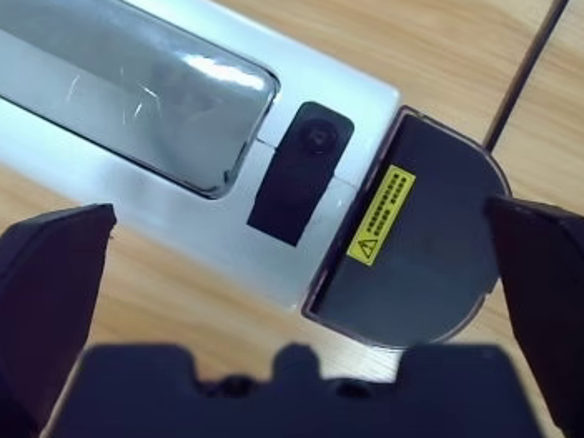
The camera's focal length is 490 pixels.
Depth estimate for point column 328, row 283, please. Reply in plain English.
Somewhere near 0.217 meters.
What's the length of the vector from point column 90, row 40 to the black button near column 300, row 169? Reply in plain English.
Looks like 0.085 meters.
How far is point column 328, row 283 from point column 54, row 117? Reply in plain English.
Straight line: 0.126 meters.
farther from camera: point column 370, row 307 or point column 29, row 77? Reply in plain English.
Point column 370, row 307, by depth.
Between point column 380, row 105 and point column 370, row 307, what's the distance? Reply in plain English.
Roughly 0.088 meters.
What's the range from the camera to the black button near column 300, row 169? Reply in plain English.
The black button near column 300, row 169 sits about 0.169 meters away.
